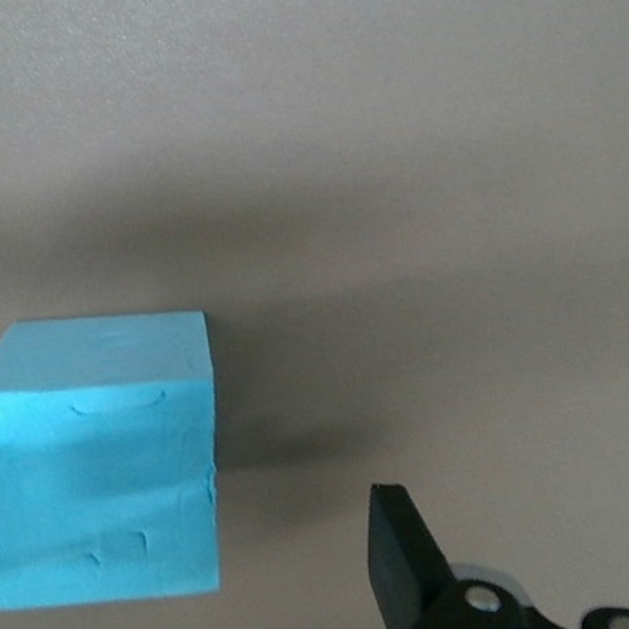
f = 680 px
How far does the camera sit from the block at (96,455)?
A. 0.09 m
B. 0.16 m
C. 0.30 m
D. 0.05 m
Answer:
B
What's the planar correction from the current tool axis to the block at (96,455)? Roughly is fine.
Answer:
0.02 m left and 0.01 m up
